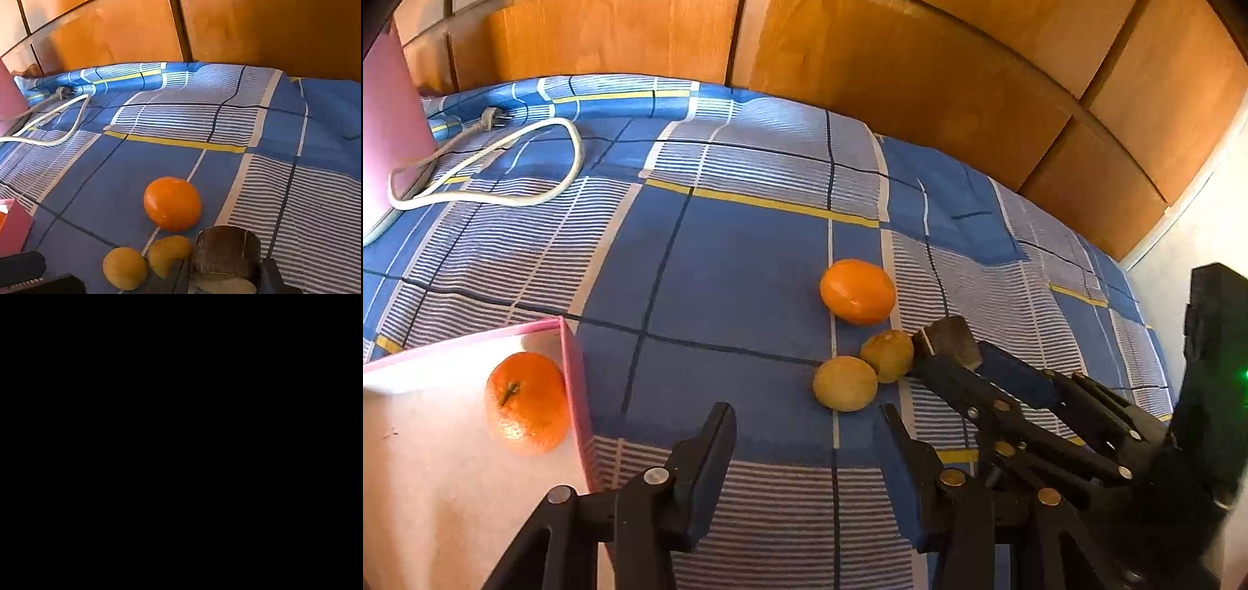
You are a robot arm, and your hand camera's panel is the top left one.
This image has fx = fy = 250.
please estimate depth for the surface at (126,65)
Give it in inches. 15.7 in
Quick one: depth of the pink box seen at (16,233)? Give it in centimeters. 17.7 cm
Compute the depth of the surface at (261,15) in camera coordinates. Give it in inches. 10.6 in
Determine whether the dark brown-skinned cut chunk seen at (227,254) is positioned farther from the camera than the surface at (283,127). No
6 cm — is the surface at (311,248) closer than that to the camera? No
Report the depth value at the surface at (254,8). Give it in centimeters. 26.8 cm
